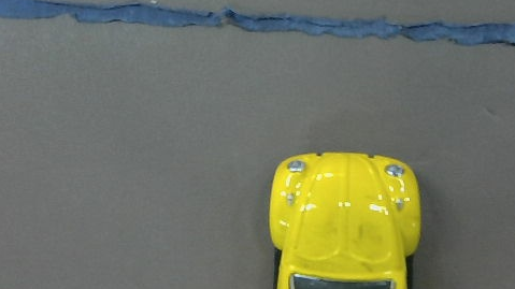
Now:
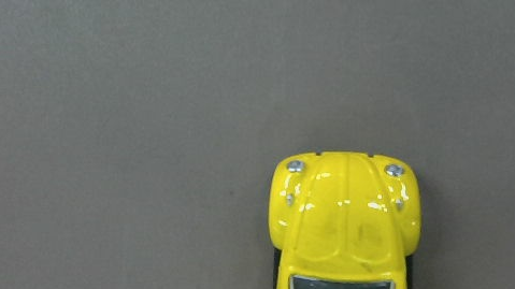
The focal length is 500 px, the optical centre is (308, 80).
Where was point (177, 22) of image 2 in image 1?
[198, 129]
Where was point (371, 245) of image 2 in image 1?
moved
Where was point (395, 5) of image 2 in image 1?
[422, 123]
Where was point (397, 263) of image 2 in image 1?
moved
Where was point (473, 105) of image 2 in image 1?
[500, 233]
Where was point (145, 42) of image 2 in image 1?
[164, 149]
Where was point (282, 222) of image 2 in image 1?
moved
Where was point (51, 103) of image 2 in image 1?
[64, 208]
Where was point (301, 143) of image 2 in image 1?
hidden
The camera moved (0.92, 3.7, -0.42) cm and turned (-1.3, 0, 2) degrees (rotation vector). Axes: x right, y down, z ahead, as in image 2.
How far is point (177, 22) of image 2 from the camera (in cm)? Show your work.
Same point in image 1: (198, 129)
Lens distortion: small
Without the rotation = (198, 129) rotated by (1.3, 0, -2) degrees = (200, 121)
Parallax in y = 121 - 22 = 99 px
Pixels from centre = 121 - 80 = 41 px
Depth = (focal length * move down - pixels from centre * move ahead) / parallax = (500 * 3.7 - 41 * (-0.42)) / 99 = (1850 - (-17.22)) / 99 = 1867.22 / 99 = 18.9 cm
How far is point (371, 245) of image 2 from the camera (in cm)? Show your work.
Same point in image 1: it moved, so can't triangulate
Estimated depth: about 13.7 cm
